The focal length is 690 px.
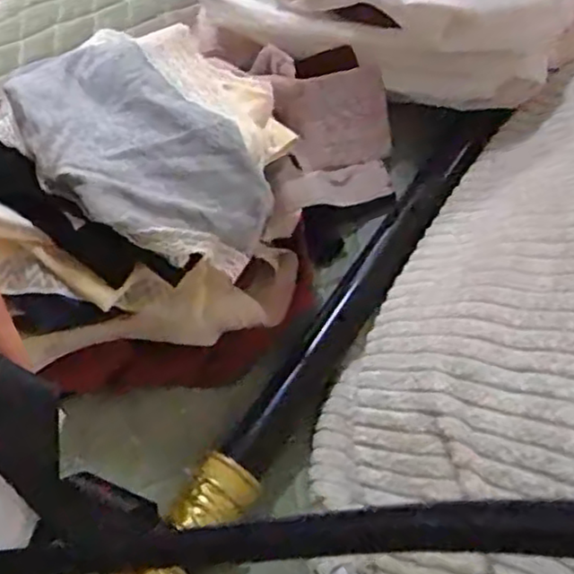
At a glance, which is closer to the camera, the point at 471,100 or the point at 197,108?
the point at 197,108

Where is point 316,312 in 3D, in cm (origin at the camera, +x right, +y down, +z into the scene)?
(2.1, 1.8, 50.7)

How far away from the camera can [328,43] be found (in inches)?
21.20

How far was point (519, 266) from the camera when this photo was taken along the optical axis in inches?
15.65

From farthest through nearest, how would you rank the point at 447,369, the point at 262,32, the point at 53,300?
the point at 262,32 → the point at 53,300 → the point at 447,369

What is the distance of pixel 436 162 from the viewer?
1.799 feet

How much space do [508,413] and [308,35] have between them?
334 mm

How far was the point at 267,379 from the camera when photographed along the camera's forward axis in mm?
485

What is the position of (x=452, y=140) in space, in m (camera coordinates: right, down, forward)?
(0.131, -0.116, 0.546)

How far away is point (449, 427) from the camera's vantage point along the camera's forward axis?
1.230ft

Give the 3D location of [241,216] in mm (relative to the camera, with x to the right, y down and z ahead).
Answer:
(-27, -41, 399)

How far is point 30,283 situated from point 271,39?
277mm

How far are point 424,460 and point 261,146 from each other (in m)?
0.203

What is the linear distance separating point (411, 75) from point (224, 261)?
0.240 m

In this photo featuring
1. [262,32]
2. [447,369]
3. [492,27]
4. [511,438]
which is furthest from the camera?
[262,32]

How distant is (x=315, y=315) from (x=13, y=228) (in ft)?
0.721

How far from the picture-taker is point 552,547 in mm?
317

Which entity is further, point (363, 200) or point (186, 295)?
point (363, 200)

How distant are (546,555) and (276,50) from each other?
390 millimetres

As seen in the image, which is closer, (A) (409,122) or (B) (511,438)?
(B) (511,438)

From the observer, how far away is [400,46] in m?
0.521

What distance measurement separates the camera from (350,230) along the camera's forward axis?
525mm

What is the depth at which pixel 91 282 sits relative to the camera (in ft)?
1.295
